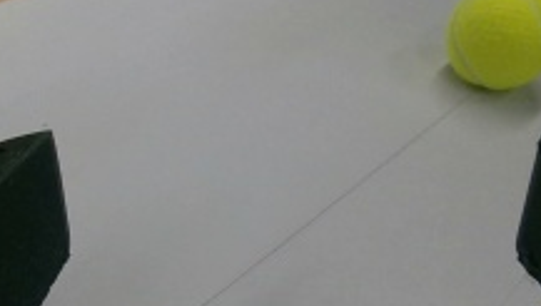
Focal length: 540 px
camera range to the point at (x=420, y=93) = 36 cm
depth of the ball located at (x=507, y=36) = 32 cm
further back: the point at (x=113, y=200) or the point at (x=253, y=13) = the point at (x=253, y=13)
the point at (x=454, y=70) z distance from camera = 36 cm
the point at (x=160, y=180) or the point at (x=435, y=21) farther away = the point at (x=435, y=21)
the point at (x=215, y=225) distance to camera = 26 cm
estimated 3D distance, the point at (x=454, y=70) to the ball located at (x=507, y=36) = 4 cm
